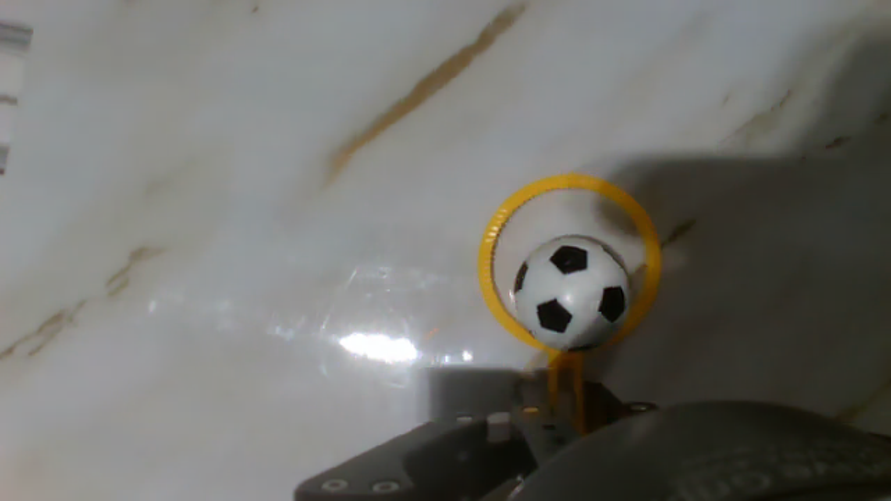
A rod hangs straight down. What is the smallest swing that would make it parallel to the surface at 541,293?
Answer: around 65°
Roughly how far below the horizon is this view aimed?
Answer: around 86°
